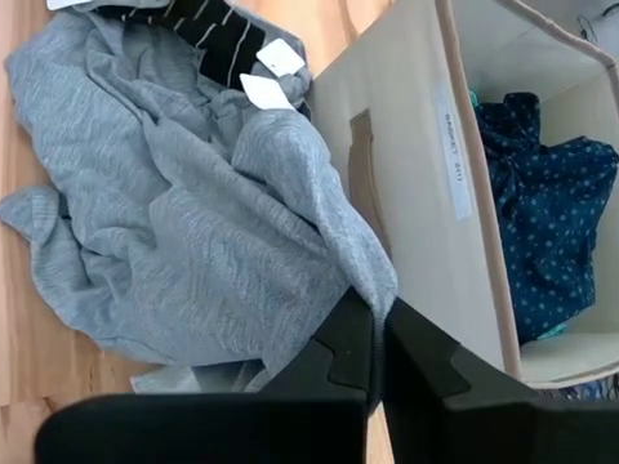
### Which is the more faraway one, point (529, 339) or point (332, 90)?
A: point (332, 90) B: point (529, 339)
A

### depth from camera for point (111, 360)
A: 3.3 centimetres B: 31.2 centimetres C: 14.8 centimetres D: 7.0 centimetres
B

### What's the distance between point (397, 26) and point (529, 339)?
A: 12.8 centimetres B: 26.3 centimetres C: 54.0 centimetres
B

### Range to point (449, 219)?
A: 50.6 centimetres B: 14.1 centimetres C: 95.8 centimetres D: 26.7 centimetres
D

